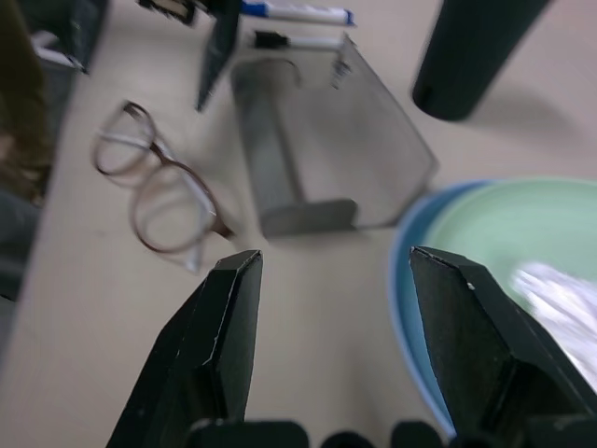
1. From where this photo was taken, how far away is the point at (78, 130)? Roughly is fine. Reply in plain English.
In this image, the depth of the point at (78, 130) is roughly 25cm.
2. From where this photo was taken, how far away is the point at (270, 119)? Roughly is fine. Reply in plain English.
In this image, the depth of the point at (270, 119) is roughly 25cm.
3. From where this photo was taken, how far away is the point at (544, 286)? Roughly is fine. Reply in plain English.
In this image, the depth of the point at (544, 286) is roughly 20cm.
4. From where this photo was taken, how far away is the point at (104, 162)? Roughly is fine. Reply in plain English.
In this image, the depth of the point at (104, 162) is roughly 24cm.
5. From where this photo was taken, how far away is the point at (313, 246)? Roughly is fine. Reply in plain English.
In this image, the depth of the point at (313, 246) is roughly 22cm.
